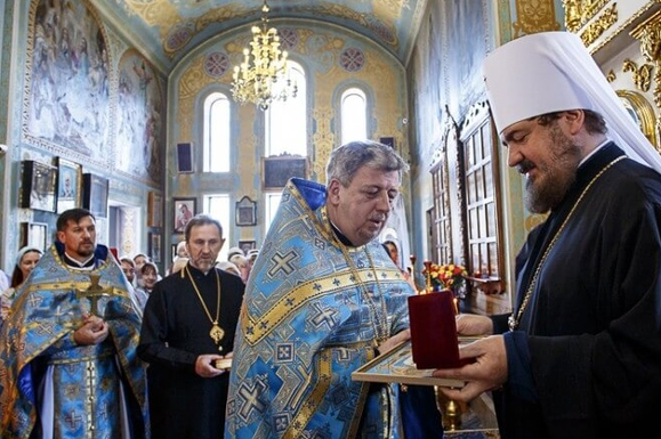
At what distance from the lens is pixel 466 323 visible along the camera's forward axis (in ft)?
6.07

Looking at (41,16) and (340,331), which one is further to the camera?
(41,16)

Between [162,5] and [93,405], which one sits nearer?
[93,405]

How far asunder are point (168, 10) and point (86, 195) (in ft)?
19.0

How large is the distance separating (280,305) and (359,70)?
15.6m

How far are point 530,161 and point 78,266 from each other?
298 cm

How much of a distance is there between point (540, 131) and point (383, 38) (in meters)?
15.4

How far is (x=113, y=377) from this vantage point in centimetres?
359

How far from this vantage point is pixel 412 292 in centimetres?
250

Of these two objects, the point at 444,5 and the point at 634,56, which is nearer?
the point at 634,56

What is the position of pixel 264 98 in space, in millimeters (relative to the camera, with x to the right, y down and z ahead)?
(-1479, -2752, 12266)

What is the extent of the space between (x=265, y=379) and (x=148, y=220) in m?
14.1

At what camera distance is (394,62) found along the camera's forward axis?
16.7m

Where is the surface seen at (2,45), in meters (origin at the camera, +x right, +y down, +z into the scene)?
(-5.40, -2.90, 9.18)

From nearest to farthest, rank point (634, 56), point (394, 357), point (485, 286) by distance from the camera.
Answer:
1. point (394, 357)
2. point (634, 56)
3. point (485, 286)

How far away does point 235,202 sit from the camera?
54.8 feet

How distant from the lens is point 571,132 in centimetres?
154

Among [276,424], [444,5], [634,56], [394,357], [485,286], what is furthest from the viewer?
[444,5]

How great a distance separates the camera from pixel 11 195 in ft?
29.7

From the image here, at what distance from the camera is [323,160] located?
16.5 metres

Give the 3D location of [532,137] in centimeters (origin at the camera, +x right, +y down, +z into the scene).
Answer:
(61, -25, 157)

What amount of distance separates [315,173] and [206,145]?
357cm

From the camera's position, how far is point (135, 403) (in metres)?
3.68
